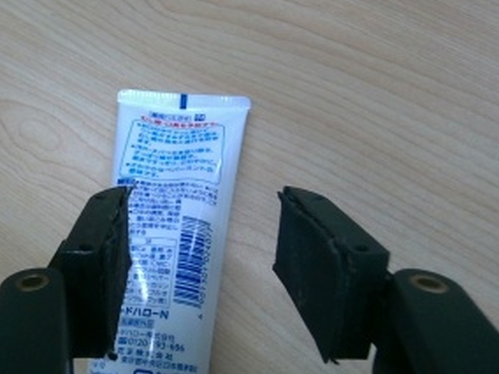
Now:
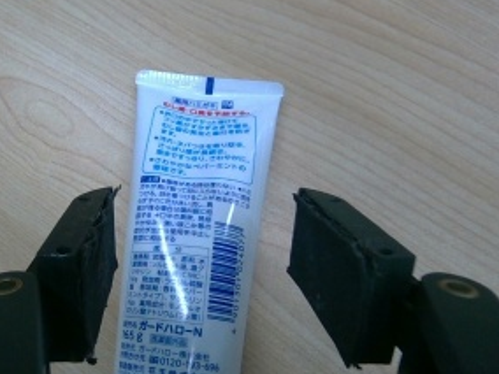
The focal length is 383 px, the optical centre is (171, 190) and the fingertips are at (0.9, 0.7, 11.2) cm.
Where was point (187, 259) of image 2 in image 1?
[156, 249]
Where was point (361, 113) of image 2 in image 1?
[323, 122]
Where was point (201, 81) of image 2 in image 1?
[175, 98]
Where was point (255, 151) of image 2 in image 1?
[222, 156]
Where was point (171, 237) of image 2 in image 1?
[142, 231]
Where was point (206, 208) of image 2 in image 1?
[175, 204]
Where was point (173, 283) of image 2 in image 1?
[142, 271]
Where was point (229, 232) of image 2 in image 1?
[195, 225]
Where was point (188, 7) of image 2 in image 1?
[166, 36]
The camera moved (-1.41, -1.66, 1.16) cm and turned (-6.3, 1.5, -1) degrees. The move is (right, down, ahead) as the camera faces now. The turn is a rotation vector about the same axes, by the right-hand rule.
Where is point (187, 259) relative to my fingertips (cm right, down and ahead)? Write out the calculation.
Match in image 1: (156, 249)
Lens distortion: small
With the camera's turn undone = (156, 249) rotated by (6.3, -1.5, 1) degrees = (145, 206)
Shift in y = 206 - 259 = -53 px
Pixels from centre = 206 - 190 = 16 px
Depth = (focal length * move down - pixels from centre * move ahead) / shift = (383 * (-1.66) - 16 * 1.16) / (-53) = (-635.78 - 18.56) / (-53) = -654.34 / (-53) = 12.3 cm
Right of the camera = (x - centre x) * depth / focal length = (187 - 171) * 12.3 / 383 = 0.5 cm
Down from the camera = (y - centre y) * depth / focal length = (259 - 190) * 12.3 / 383 = 2.2 cm
From the fingertips = (right, down, depth) - fingertips = (0.5, 2.2, 12.3) - (0.9, 0.7, 11.2) = (-0.4, 1.5, 1.1) cm
Is that point where the fingertips would close? no
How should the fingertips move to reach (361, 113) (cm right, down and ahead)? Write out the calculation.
Match in image 1: (323, 122)
Lens distortion: small
With the camera's turn undone = (323, 122) rotated by (6.3, -1.5, 1) degrees = (317, 81)
Shift in x = 317 - 361 = -44 px
Pixels from centre = 317 - 171 = 146 px
Depth = (focal length * move right - pixels from centre * move ahead) / shift = (383 * (-1.41) - 146 * 1.16) / (-44) = (-540.03 - 169.36) / (-44) = -709.39 / (-44) = 16.1 cm
Right of the camera = (x - centre x) * depth / focal length = (361 - 171) * 16.1 / 383 = 8.0 cm
Down from the camera = (y - centre y) * depth / focal length = (113 - 190) * 16.1 / 383 = -3.2 cm
From the fingertips = (right, down, depth) - fingertips = (8.0, -3.2, 16.1) - (0.9, 0.7, 11.2) = (7.1, -3.9, 4.9) cm
Is that point where the fingertips would close? no
